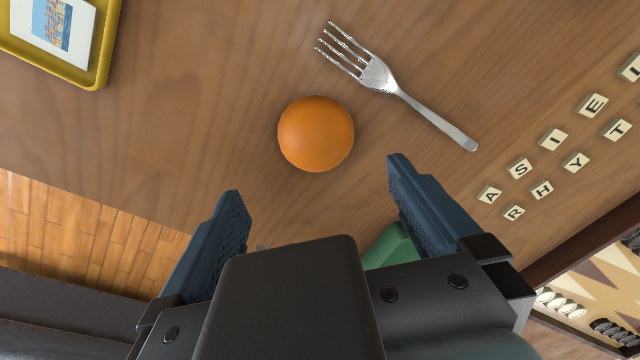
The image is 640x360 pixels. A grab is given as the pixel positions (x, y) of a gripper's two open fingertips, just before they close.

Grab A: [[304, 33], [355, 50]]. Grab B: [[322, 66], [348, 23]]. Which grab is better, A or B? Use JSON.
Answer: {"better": "B", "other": "slips"}

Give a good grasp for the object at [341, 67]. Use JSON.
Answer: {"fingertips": [[317, 65], [347, 18]]}

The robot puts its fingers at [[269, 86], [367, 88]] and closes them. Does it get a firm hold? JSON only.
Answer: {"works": false, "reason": "misses"}

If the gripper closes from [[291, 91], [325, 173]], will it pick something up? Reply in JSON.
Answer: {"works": true}

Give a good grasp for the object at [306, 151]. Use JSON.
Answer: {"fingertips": [[269, 139], [363, 127]]}

